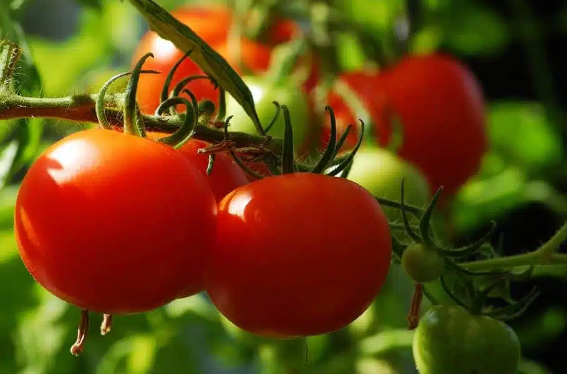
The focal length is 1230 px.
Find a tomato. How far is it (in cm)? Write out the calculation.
Location: (113, 221)
Edge pixels: (16, 204), (213, 238)
Span in the image = sqrt((213 - 16)^2 + (238 - 204)^2) = 200 px
Real span: about 6.5 cm
Depth = focal length * real span / span in the image = 1230 * 6.5 / 200 = 40.0 cm
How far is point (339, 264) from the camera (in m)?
0.41
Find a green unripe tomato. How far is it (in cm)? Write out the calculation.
Location: (390, 184)
Edge pixels: (358, 150), (440, 235)
Span in the image = sqrt((440 - 358)^2 + (235 - 150)^2) = 118 px
Real span: about 5.8 cm
Depth = focal length * real span / span in the image = 1230 * 5.8 / 118 = 60.5 cm
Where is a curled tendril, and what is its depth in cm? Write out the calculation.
Location: (132, 99)
Edge pixels: (129, 133), (145, 54)
Span in the image = sqrt((145 - 129)^2 + (133 - 54)^2) = 81 px
Real span: about 2.7 cm
Depth = focal length * real span / span in the image = 1230 * 2.7 / 81 = 41.0 cm
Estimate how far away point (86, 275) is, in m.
0.40
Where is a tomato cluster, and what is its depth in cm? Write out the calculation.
Location: (199, 235)
Edge pixels: (18, 204), (386, 266)
Span in the image = sqrt((386 - 18)^2 + (266 - 204)^2) = 373 px
Real span: about 12.4 cm
Depth = focal length * real span / span in the image = 1230 * 12.4 / 373 = 40.9 cm
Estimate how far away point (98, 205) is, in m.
0.40
